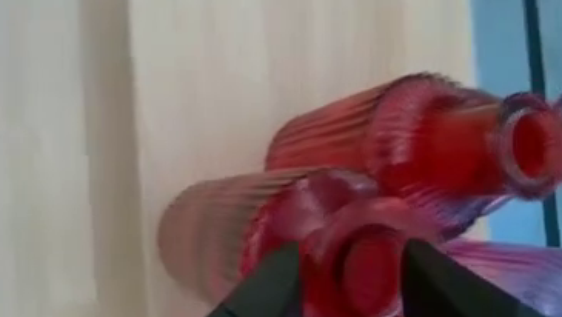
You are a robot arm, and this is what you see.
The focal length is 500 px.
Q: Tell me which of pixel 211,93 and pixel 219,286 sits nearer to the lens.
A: Pixel 219,286
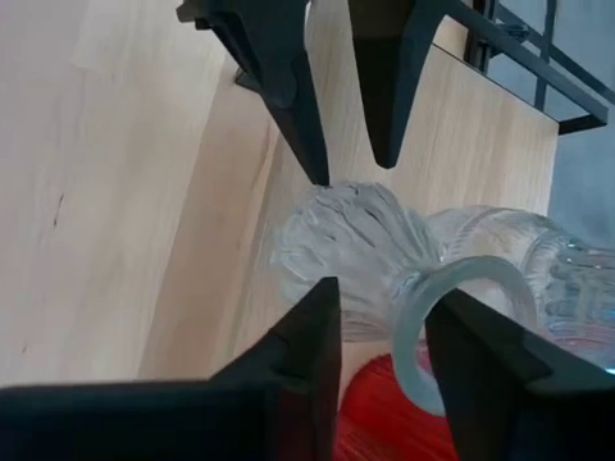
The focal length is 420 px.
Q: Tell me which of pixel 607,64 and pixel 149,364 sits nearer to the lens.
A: Pixel 149,364
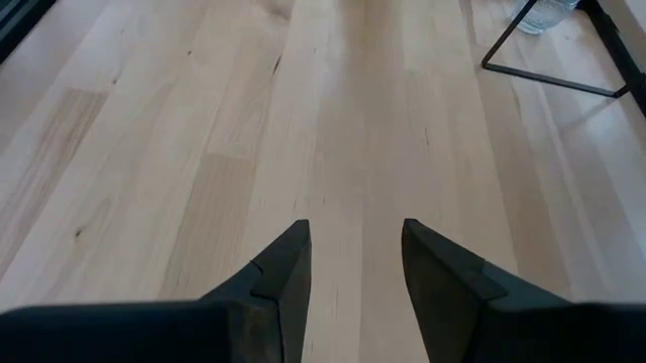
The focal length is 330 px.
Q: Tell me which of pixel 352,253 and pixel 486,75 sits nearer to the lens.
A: Pixel 352,253
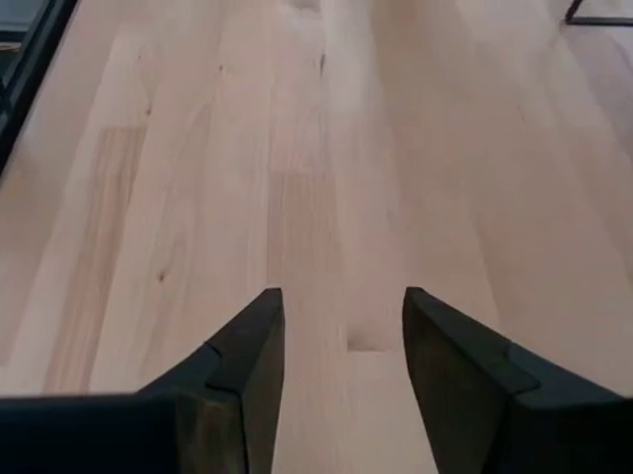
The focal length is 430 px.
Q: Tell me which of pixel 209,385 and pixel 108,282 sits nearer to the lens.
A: Pixel 209,385
